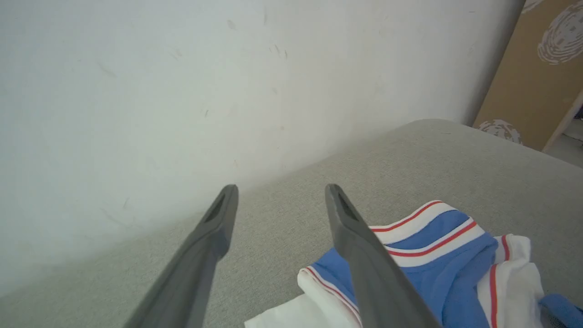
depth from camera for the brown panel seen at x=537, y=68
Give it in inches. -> 26.2
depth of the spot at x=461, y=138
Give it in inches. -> 20.8
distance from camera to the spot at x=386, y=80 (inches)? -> 24.2
